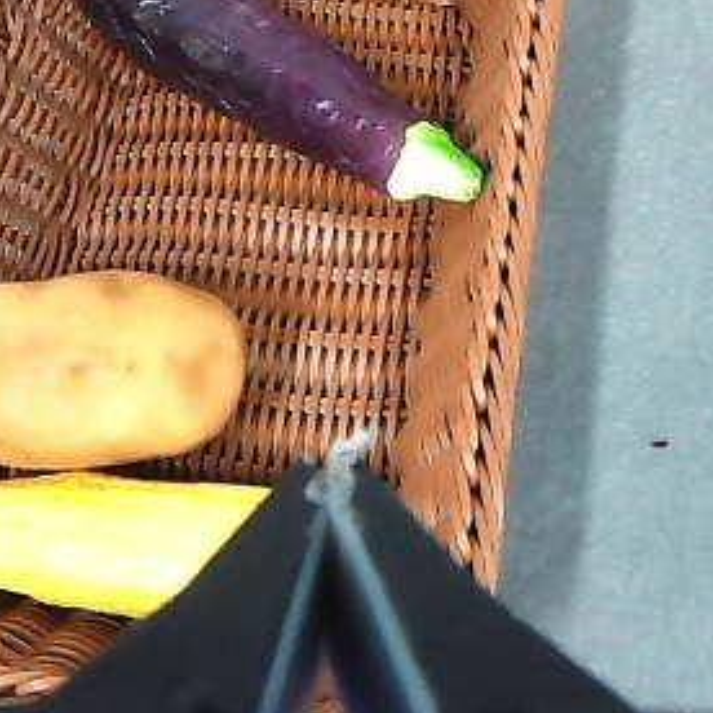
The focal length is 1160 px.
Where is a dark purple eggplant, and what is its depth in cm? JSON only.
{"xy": [262, 63], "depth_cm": 37.4}
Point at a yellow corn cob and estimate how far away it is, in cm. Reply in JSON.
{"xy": [96, 541], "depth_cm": 32.1}
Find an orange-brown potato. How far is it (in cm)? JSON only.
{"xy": [89, 370], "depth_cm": 32.1}
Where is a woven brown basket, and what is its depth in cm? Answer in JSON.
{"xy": [492, 32], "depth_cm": 38.0}
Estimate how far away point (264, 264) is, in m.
0.392
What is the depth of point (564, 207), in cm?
39.6
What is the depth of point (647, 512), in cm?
35.3
